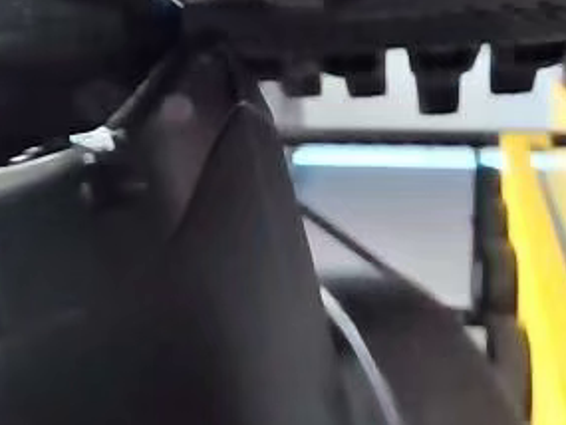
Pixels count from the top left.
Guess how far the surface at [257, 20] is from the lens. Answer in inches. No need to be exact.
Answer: 3in
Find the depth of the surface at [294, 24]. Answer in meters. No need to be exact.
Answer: 0.07m
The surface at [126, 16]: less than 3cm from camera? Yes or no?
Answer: no
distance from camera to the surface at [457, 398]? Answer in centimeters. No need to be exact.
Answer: 9cm
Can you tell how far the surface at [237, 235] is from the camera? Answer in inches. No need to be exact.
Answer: 3in
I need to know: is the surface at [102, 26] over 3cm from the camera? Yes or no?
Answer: yes
